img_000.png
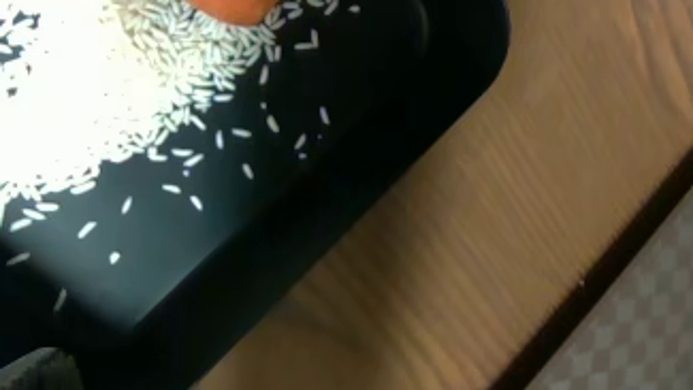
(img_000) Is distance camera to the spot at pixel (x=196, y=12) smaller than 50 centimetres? Yes.
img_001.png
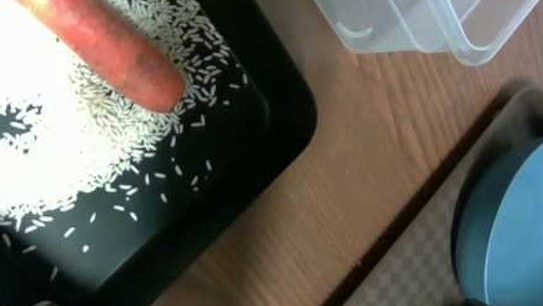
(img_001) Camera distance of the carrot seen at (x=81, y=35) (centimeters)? 18.5 centimetres.
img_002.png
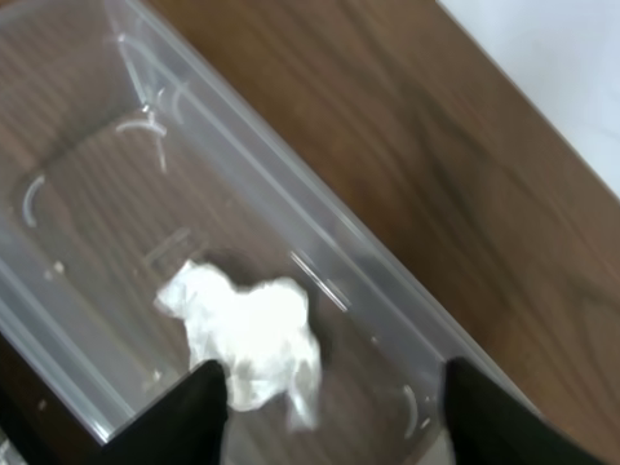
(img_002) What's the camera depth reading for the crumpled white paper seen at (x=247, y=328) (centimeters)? 25.1 centimetres.
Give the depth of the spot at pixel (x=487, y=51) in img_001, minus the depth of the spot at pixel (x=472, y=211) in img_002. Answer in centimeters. -9.5 centimetres.
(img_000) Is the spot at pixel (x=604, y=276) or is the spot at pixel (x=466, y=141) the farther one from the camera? The spot at pixel (x=604, y=276).
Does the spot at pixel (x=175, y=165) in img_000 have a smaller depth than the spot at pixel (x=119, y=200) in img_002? Yes.
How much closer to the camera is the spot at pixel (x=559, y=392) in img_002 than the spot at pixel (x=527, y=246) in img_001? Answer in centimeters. 14.5 centimetres.
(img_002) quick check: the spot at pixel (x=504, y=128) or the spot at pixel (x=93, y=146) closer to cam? The spot at pixel (x=93, y=146).
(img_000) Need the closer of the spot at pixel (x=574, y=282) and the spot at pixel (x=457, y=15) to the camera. The spot at pixel (x=457, y=15).
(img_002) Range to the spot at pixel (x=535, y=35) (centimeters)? 31.0 centimetres.
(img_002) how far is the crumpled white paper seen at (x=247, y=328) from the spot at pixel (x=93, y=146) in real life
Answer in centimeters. 15.8 centimetres.
